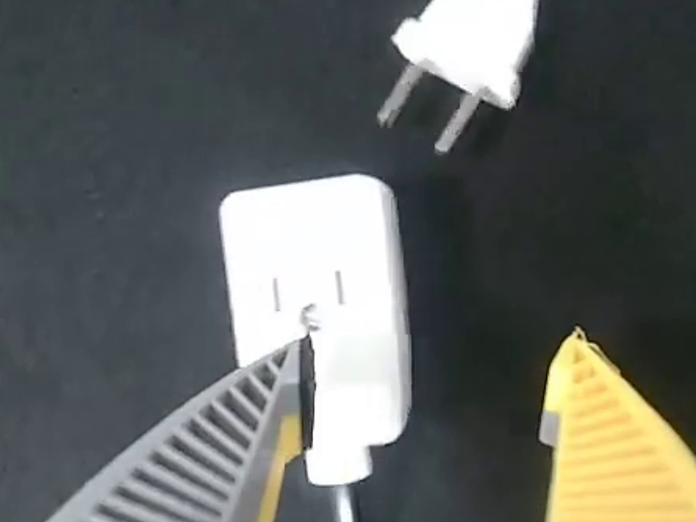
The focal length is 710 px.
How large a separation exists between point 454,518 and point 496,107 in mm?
85

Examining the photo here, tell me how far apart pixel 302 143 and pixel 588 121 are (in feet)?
0.195

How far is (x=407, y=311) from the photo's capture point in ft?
0.463

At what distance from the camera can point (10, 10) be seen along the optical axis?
167 millimetres

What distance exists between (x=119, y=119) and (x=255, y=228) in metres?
0.049

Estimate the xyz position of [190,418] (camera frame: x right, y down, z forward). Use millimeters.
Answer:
(-23, 23, 103)

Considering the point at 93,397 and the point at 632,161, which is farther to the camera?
the point at 93,397

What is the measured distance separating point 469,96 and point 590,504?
0.257 feet

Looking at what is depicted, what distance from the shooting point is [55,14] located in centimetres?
16.5

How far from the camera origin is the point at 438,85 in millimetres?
149

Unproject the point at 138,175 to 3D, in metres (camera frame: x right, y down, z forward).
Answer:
(-0.048, -0.019, 0.161)

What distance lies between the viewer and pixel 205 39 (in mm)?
158

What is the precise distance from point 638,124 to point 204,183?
0.092m

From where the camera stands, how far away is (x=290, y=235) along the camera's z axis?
136 millimetres

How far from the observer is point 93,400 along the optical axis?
16.3cm

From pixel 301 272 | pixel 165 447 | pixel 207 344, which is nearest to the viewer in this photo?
pixel 165 447

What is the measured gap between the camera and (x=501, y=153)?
5.77 inches

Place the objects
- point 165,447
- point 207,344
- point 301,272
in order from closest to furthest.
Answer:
point 165,447 < point 301,272 < point 207,344

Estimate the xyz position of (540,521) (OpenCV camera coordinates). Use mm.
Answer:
(39, 53, 146)

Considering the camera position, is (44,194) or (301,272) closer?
(301,272)

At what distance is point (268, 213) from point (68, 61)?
67 mm

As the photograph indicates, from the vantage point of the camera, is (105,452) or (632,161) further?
(105,452)

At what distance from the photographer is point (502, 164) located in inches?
5.77
